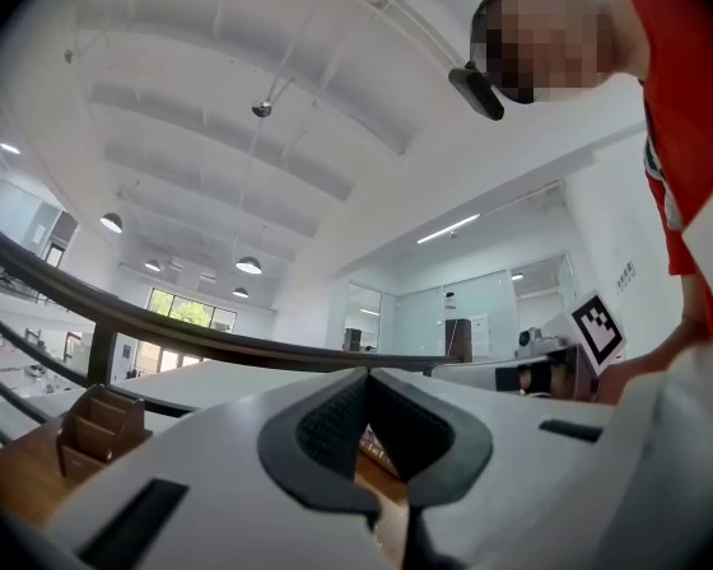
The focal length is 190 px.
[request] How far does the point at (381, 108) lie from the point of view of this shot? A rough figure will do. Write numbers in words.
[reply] One hundred eighty-six centimetres.
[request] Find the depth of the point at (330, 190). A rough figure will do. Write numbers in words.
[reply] Three hundred thirty-one centimetres.
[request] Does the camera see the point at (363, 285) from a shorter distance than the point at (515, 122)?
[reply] No.
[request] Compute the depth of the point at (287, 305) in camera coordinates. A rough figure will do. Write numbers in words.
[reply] Five hundred thirty-four centimetres.
